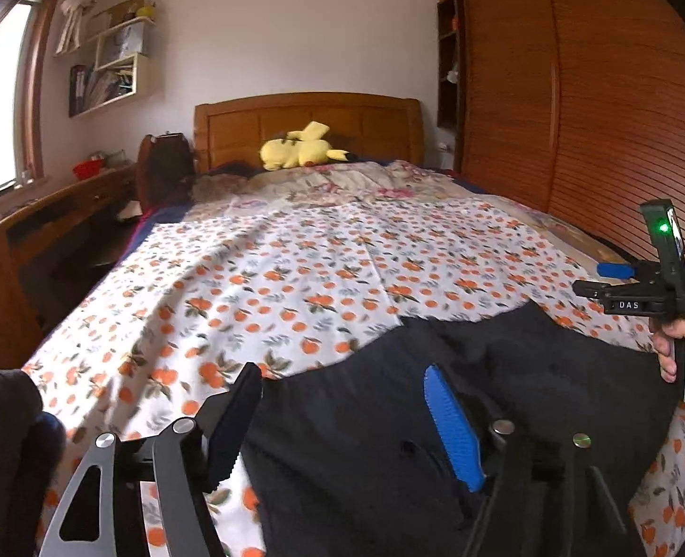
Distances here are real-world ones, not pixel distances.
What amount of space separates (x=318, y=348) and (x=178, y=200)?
1095 millimetres

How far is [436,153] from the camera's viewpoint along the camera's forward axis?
192.3 cm

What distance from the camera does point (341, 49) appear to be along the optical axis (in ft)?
4.834

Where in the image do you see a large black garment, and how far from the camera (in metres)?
[385,401], 0.269 metres

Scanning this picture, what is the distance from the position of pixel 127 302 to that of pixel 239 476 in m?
0.436

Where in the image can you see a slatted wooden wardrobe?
[605,117]

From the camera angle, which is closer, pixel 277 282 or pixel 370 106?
pixel 277 282

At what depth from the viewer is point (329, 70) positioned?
1536mm

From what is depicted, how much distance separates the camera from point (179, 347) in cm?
34.8

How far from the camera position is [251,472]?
199mm

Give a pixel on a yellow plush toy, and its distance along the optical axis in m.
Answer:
[303,148], 1.488 m

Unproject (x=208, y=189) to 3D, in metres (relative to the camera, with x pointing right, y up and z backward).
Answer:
(-0.656, 0.442, -1.273)

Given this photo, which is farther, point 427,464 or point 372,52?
point 372,52

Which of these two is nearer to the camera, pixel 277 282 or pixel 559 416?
pixel 559 416

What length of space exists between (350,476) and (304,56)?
2.047 meters

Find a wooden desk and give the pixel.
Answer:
[48,212]

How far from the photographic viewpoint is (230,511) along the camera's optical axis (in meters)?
0.172

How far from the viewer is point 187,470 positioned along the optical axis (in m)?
0.054

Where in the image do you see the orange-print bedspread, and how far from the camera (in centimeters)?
[298,278], 53.4 centimeters

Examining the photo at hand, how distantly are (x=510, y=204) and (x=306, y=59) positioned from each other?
1.527 metres

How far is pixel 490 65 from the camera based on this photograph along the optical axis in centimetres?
108.1

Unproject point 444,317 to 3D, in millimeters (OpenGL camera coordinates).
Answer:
(157, -59, -425)

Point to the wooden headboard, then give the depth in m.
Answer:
(308, 117), 1.583 m
